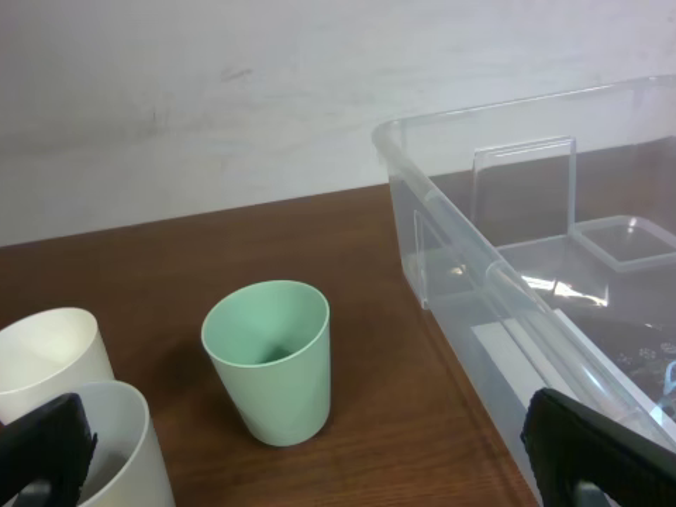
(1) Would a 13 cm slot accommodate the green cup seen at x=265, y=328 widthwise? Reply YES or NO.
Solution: YES.
